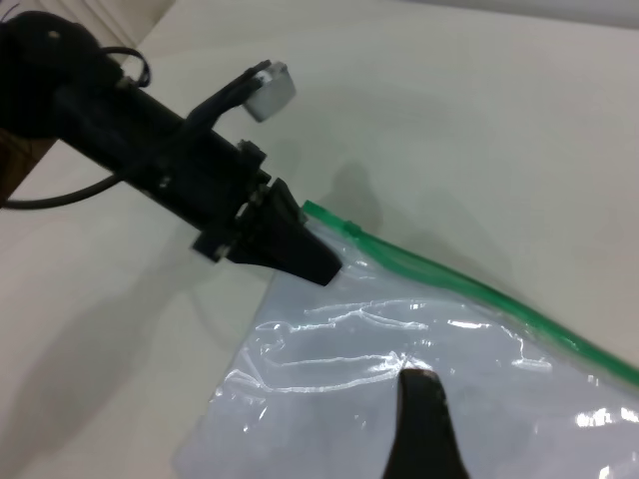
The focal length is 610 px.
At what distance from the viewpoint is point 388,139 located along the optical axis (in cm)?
51.5

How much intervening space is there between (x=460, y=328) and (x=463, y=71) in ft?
0.758

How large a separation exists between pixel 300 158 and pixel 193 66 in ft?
0.762

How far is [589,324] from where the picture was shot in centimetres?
37.1

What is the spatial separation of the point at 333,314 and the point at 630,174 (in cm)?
22.4

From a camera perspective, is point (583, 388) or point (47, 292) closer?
point (583, 388)

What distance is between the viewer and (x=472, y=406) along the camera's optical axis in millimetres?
378

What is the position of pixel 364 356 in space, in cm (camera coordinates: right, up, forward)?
(3.6, -7.9, 42.7)

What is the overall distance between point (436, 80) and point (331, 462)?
323 millimetres

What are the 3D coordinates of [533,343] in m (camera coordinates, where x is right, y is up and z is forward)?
(0.137, -0.062, 0.380)

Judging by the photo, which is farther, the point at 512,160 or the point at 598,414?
the point at 512,160

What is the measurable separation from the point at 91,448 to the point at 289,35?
0.443 metres

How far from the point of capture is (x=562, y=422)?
0.352m

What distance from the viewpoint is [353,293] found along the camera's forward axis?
45.5 cm

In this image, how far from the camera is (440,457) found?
0.302ft

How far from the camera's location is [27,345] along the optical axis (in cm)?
59.8

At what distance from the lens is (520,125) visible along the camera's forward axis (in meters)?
0.462

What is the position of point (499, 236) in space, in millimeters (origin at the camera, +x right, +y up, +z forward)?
(130, 6, 426)

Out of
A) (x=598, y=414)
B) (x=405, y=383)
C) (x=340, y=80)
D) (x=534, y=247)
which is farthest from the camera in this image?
(x=340, y=80)

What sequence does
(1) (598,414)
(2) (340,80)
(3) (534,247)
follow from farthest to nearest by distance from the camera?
1. (2) (340,80)
2. (3) (534,247)
3. (1) (598,414)

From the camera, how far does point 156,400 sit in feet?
1.619

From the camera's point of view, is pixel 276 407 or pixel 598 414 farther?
pixel 276 407

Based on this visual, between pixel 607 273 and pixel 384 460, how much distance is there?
7.15 inches
